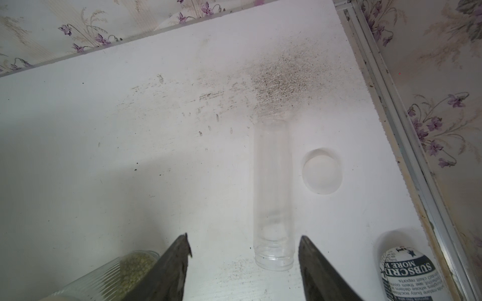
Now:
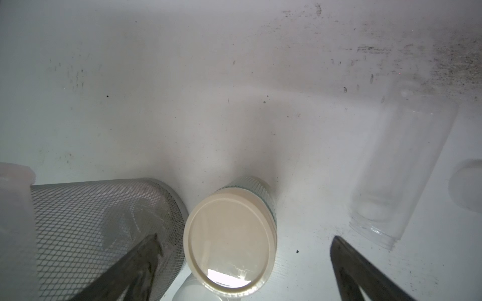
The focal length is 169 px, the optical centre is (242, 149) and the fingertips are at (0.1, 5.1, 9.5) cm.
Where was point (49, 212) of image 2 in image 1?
out of view
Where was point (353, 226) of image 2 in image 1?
[254, 255]
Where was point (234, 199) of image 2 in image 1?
out of view
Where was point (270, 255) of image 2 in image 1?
out of view
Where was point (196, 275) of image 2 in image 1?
out of view
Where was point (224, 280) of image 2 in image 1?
out of view
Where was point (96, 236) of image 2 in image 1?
out of view
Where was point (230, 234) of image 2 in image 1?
out of view
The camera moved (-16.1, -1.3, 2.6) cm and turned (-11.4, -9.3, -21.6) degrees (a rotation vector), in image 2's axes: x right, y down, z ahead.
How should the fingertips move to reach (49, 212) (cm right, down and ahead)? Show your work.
Same point in image 1: out of view, so can't triangulate
Estimated depth ≈ 14.5 cm
Right of the camera ≈ -16.6 cm
Down from the camera ≈ 5.1 cm
From the fingertips = (right, down, depth) - fingertips = (-16.6, 5.1, 14.5) - (0.1, 5.1, 9.5) = (-16.7, 0.0, 5.0) cm
Between the fingers? no
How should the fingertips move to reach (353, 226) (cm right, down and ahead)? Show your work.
Same point in image 1: (254, 255)
Lens distortion: small
Corrected for the turn = (254, 255) rotated by (11.4, 9.3, 21.6) degrees = (248, 216)
Disparity in x = 248 - 353 = -105 px
Pixels from centre = 248 - 242 = 6 px
Depth = (focal length × move right - pixels from centre × move ahead) / disparity = (169 × (-16.1) - 6 × 2.6) / (-105) = (-2720.9 - 15.6) / (-105) = -2736.5 / (-105) = 26.1 cm
Right of the camera ≈ 17.1 cm
Down from the camera ≈ 11.1 cm
From the fingertips = (right, down, depth) - fingertips = (17.1, 11.1, 26.1) - (0.1, 5.1, 9.5) = (17.0, 6.0, 16.6) cm
Between the fingers? no
